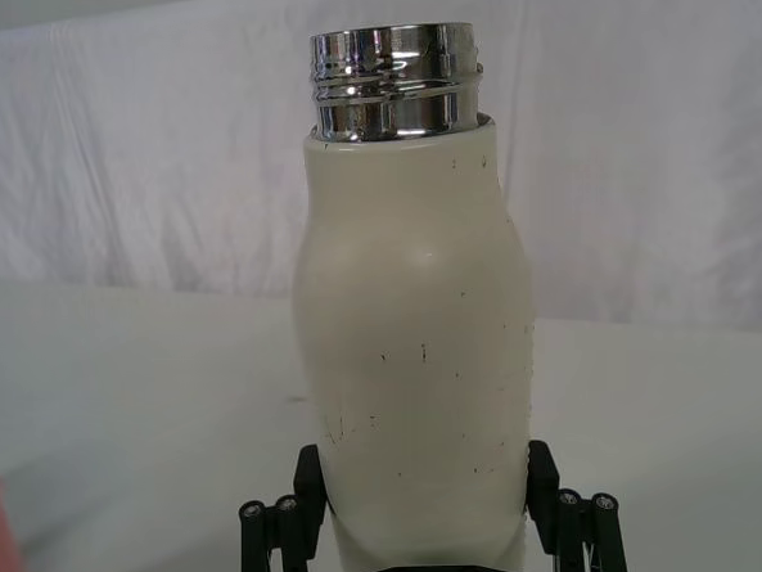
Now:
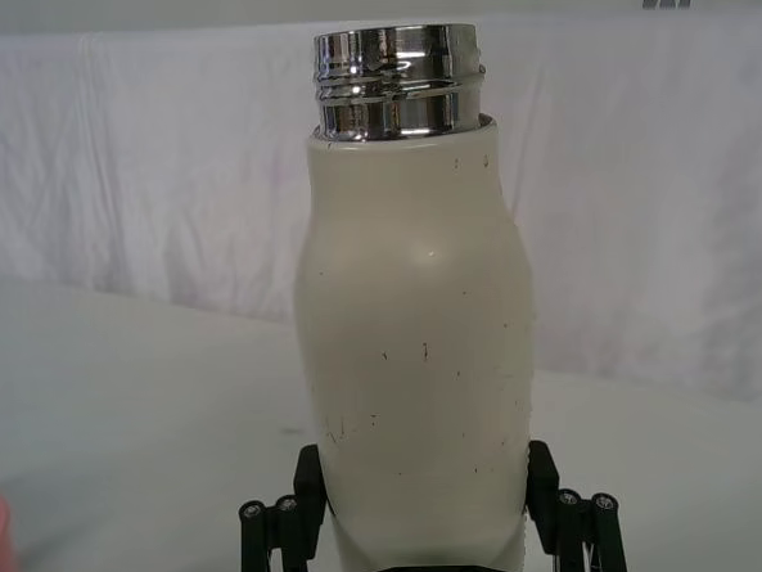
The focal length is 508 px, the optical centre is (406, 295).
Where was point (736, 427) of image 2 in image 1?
[756, 357]
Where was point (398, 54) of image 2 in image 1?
moved
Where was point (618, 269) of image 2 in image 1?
[622, 210]
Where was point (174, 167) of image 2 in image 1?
[161, 152]
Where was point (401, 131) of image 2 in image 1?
moved
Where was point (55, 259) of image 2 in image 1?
[54, 258]
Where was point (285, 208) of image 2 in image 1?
[277, 182]
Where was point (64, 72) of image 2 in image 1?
[40, 65]
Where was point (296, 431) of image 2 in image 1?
[306, 399]
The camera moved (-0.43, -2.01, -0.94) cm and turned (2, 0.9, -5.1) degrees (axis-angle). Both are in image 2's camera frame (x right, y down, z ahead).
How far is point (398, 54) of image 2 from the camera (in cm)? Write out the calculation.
Same point in image 1: it moved, so can't triangulate
Depth by eye ≈ 10.6 cm
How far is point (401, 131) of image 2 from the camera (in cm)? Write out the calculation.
Same point in image 1: it moved, so can't triangulate
Depth by eye ≈ 11.0 cm
